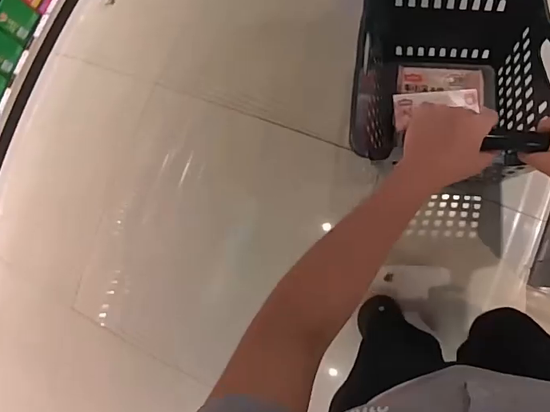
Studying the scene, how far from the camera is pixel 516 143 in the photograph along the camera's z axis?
48.4 centimetres

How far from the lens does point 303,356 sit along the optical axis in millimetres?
367

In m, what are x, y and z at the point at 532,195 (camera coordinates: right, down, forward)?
(0.686, -0.029, 1.192)

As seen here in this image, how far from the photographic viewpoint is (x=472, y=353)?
80.6cm

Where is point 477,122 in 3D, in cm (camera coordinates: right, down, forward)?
(21.4, -9.1, 48.9)

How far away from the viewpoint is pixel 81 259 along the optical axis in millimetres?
1499

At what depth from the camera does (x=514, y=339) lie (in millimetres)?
862

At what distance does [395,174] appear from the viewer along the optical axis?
1.580 ft

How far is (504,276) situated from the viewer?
1186mm

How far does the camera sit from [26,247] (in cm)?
154.3

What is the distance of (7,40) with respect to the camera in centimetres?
142.2
